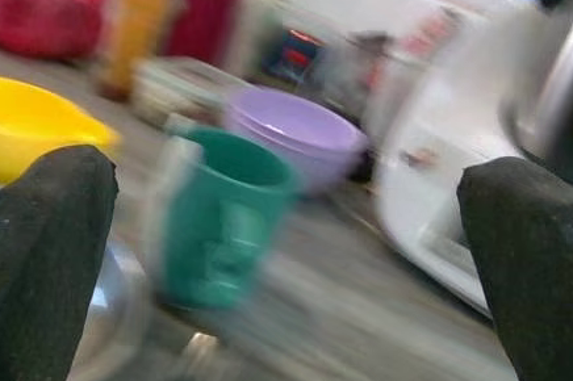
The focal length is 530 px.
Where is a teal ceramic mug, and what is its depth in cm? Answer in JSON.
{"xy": [221, 195], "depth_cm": 26.9}
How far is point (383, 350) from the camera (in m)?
0.348
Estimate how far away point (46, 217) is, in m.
0.070
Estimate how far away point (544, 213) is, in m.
0.076
